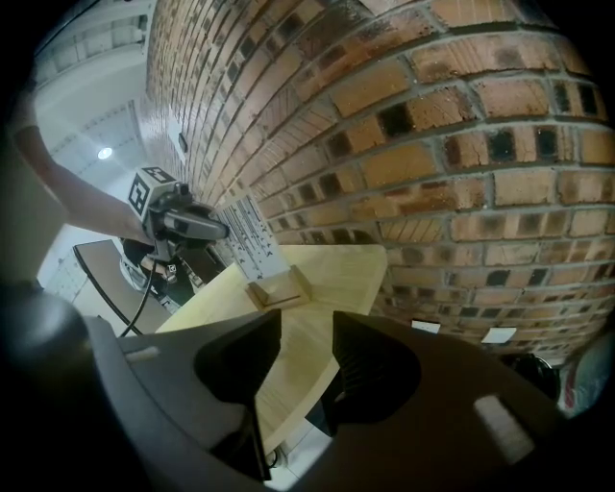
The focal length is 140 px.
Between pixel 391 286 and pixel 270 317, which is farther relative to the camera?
pixel 391 286

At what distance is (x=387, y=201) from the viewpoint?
0.753ft

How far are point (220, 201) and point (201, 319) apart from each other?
587mm

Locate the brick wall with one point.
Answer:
[431, 144]

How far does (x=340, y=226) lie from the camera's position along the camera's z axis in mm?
329

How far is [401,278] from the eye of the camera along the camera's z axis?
0.308m

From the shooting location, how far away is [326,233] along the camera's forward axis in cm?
37.3

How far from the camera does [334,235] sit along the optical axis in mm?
359

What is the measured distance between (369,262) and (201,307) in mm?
507

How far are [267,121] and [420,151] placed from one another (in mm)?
298

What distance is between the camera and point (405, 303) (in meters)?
0.347

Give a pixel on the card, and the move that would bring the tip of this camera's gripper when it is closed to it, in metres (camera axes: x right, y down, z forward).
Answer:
[246,234], offset (-0.088, -0.062, 0.108)

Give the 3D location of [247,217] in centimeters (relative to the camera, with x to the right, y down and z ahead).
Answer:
(-9.1, -3.4, 20.7)

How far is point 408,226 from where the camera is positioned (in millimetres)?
230

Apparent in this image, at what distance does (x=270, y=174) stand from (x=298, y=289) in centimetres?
29.6

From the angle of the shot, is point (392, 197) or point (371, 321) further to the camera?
point (392, 197)

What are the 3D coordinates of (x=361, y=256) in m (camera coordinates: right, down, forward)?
(0.105, 0.031, 0.274)

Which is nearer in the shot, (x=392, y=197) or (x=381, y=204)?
(x=392, y=197)

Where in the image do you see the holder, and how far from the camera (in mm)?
[281,285], 252 mm

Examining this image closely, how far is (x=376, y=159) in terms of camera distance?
19.8 cm
